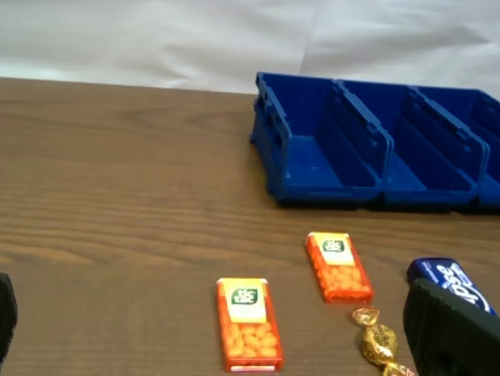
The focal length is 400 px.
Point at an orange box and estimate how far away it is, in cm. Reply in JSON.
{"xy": [250, 334], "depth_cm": 26.9}
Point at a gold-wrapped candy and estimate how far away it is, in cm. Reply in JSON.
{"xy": [379, 339], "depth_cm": 28.6}
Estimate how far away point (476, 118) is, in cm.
50.7
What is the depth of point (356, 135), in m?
0.438
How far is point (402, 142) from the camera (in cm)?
50.6
